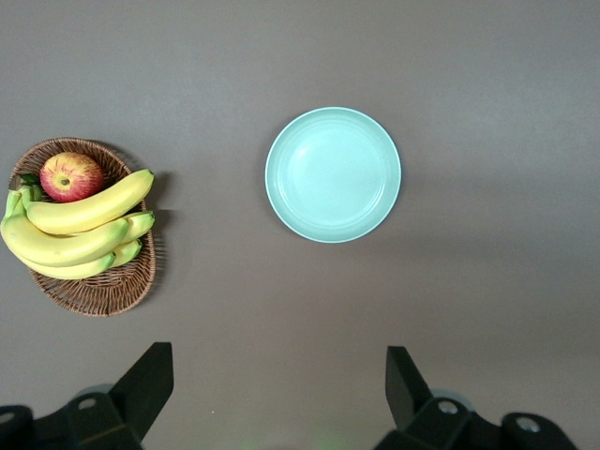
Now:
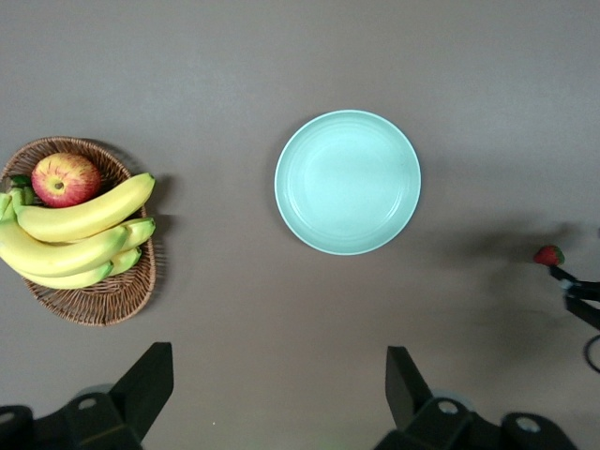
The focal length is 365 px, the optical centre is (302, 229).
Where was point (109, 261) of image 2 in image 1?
[111, 251]
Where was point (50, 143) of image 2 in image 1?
[56, 144]
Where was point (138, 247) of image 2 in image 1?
[138, 240]
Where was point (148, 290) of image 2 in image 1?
[148, 280]
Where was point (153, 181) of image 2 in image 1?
[152, 176]
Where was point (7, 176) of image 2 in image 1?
[17, 175]
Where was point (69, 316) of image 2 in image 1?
[74, 308]
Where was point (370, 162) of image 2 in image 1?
[354, 155]
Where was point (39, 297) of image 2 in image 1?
[46, 290]
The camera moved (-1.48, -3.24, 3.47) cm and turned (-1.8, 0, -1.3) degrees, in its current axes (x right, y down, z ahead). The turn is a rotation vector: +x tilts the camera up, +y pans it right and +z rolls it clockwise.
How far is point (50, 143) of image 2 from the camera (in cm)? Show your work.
In image 1: (56, 144)
Lens distortion: small
Without the rotation = (56, 144) rotated by (1.8, 0, 1.3) degrees = (56, 126)
Disparity in y = 126 - 143 = -17 px
Pixels from centre = 126 - 229 = -103 px
Depth = (focal length * move down - pixels from centre * move ahead) / disparity = (365 * (-3.24) - (-103) * 3.47) / (-17) = (-1182.6 - (-357.41)) / (-17) = -825.19 / (-17) = 48.5 cm
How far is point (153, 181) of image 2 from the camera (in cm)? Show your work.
In image 1: (152, 176)
Lens distortion: small
Without the rotation = (152, 176) rotated by (1.8, 0, 1.3) degrees = (153, 161)
Disparity in y = 161 - 181 = -20 px
Pixels from centre = 161 - 229 = -68 px
Depth = (focal length * move down - pixels from centre * move ahead) / disparity = (365 * (-3.24) - (-68) * 3.47) / (-20) = (-1182.6 - (-235.96)) / (-20) = -946.64 / (-20) = 47.3 cm
